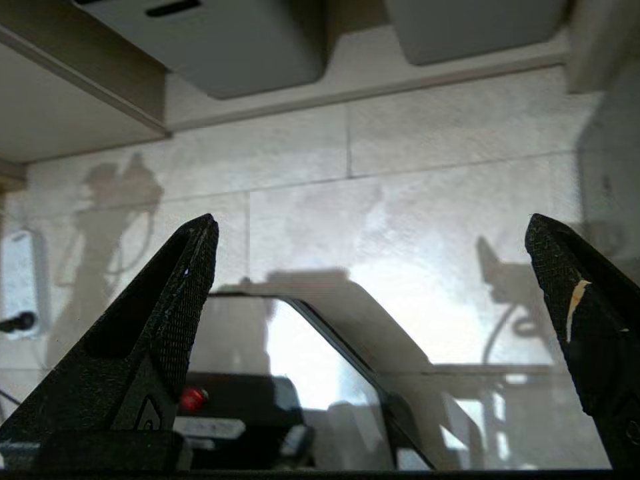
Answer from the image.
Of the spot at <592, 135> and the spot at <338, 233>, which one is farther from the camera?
The spot at <338, 233> is farther.
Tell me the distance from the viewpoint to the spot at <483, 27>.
It's roughly 592 millimeters from the lens.
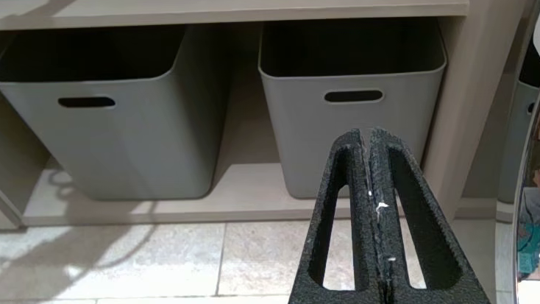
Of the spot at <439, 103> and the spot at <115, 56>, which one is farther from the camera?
The spot at <115, 56> is farther.
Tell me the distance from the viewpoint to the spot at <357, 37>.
It's roughly 824 millimeters from the lens.
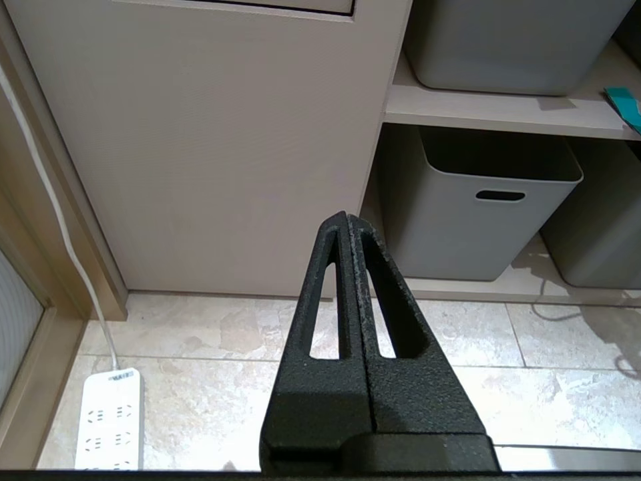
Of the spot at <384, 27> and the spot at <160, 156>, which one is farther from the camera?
The spot at <160, 156> is farther.
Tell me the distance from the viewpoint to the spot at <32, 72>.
It's roughly 488 millimeters from the lens.
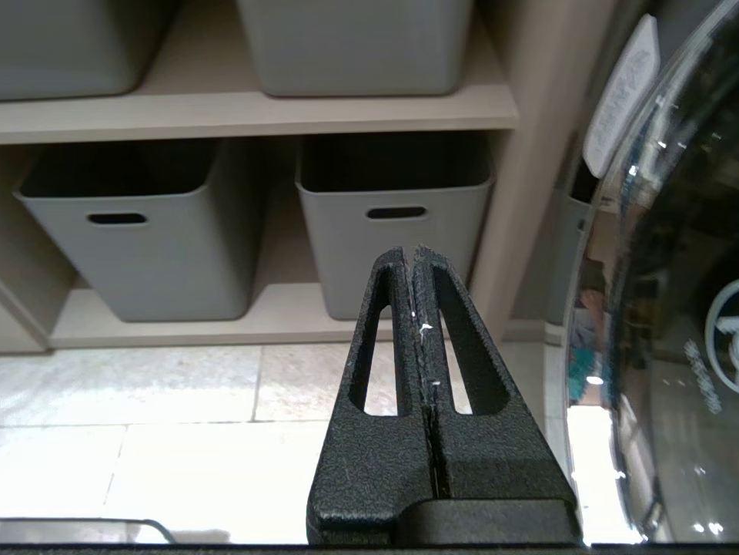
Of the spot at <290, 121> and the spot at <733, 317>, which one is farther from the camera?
The spot at <290, 121> is farther.
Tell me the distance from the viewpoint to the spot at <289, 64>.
It's roughly 530 millimeters from the lens.
